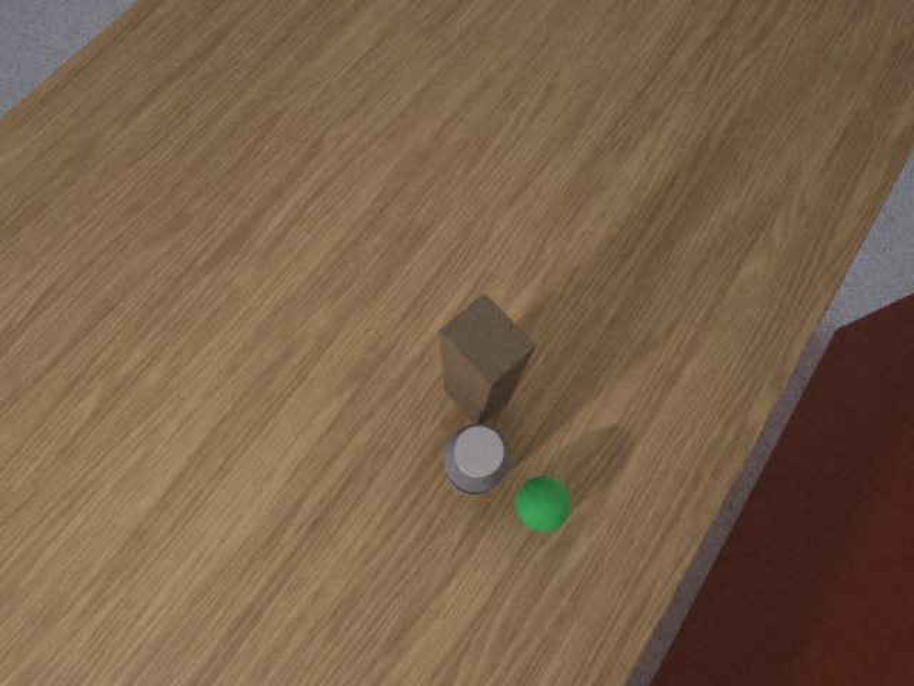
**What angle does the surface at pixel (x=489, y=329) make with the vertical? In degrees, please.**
90

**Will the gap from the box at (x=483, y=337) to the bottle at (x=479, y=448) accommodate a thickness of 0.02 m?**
No.

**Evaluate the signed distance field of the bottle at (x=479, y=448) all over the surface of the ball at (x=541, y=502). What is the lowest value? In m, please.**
0.02

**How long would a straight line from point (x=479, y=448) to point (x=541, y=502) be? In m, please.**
0.11

